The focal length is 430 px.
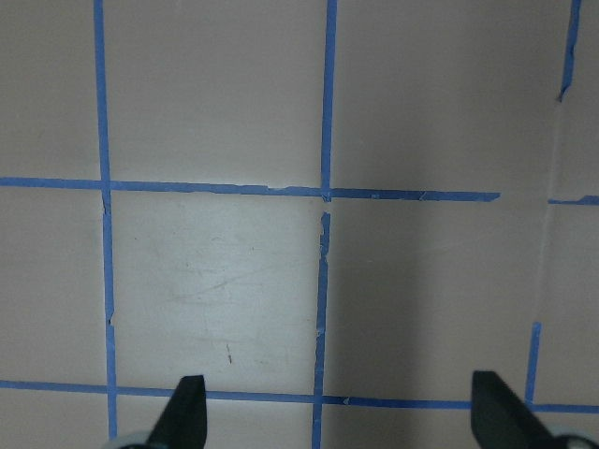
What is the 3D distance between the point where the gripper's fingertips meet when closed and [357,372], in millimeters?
357

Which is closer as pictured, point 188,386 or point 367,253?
point 188,386

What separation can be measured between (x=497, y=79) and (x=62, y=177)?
47.1 centimetres

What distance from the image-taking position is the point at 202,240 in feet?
1.565

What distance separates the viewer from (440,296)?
0.480 m

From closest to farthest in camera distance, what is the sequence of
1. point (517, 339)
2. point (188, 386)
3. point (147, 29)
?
1. point (188, 386)
2. point (147, 29)
3. point (517, 339)

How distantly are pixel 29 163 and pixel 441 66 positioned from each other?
1.470 feet

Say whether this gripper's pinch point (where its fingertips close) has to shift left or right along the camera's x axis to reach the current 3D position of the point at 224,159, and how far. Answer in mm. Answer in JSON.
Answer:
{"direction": "left", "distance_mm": 96}

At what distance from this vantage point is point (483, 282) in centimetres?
47.7

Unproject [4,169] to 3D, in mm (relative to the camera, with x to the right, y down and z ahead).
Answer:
(-324, -61, 470)

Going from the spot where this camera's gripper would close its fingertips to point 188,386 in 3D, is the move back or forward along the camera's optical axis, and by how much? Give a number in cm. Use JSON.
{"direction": "back", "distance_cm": 2.5}

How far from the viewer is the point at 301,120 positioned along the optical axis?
45.5 centimetres

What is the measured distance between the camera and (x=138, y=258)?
48.2cm

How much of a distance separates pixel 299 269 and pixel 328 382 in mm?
136

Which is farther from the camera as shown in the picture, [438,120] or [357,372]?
[357,372]

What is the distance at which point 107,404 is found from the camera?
509 mm

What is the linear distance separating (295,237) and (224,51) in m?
0.207

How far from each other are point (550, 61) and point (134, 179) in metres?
0.450

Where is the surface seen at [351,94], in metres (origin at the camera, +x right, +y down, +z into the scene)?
(0.051, -0.136, 0.450)

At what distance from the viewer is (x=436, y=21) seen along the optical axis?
1.433 ft

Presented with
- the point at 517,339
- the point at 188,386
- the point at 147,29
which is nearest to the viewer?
the point at 188,386

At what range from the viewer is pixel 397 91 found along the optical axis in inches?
17.65

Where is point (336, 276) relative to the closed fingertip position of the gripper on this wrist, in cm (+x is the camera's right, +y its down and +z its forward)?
(2.6, -0.2, 31.9)

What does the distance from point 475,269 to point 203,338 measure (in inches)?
12.32

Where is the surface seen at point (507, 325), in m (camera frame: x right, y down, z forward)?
(0.229, 0.110, 0.483)

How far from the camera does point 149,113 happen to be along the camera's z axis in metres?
0.458
